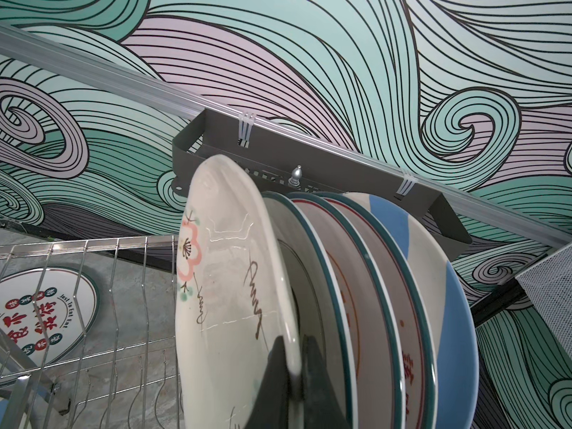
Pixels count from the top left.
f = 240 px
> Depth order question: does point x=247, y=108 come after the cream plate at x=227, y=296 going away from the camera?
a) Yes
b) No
a
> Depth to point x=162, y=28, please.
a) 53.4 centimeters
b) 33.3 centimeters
b
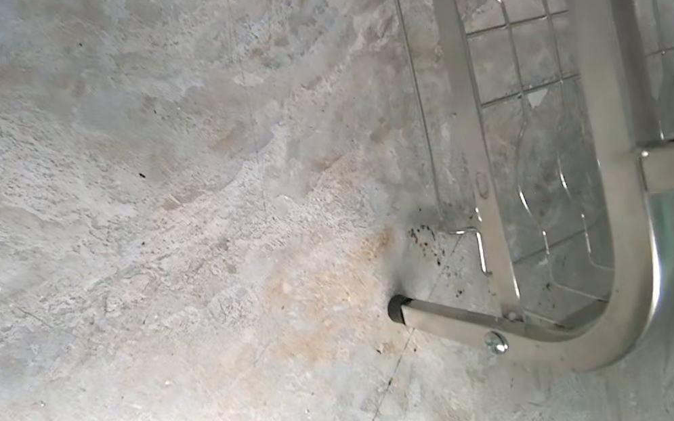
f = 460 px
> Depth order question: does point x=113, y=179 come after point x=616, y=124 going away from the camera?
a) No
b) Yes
b
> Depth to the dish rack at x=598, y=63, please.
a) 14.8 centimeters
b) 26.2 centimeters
a
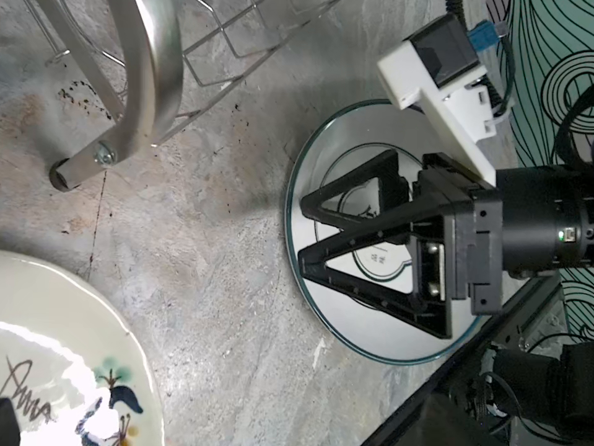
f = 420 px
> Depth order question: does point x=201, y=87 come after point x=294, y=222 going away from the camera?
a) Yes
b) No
b
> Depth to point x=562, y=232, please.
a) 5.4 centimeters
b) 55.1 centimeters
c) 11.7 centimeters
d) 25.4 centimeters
d
